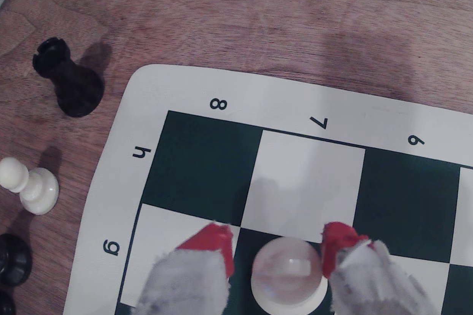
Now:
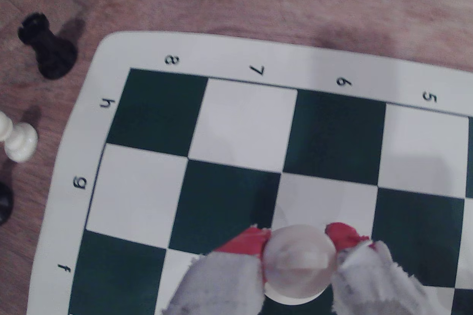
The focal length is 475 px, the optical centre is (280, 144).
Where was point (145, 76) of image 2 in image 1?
[186, 122]
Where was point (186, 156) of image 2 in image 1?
[238, 225]
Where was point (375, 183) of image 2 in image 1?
[447, 260]
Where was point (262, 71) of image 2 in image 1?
[324, 124]
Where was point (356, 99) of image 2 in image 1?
[429, 161]
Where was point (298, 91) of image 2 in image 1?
[366, 149]
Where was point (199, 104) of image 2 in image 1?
[253, 161]
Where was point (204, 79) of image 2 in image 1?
[258, 131]
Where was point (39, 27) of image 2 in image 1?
[58, 56]
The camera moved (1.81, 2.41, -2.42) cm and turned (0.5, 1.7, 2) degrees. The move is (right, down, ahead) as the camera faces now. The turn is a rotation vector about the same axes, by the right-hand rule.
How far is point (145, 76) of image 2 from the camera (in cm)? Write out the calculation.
Same point in image 1: (186, 122)
Lens distortion: too large to triangulate
Depth by eye ≈ 19.4 cm
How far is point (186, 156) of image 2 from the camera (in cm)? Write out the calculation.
Same point in image 1: (238, 225)
Lens distortion: small
Corrected for the turn = (238, 225) rotated by (-0.5, -1.7, -2) degrees = (227, 231)
Disparity in y = 231 − 156 = 75 px
Pixels from centre = 231 − 144 = 87 px
Depth = (focal length × move down − pixels from centre × move ahead) ÷ disparity = (475 × 2.41 − 87 × (-2.42)) ÷ 75 = (1144.75 − (-210.54)) ÷ 75 = 1355.29 ÷ 75 = 18.1 cm
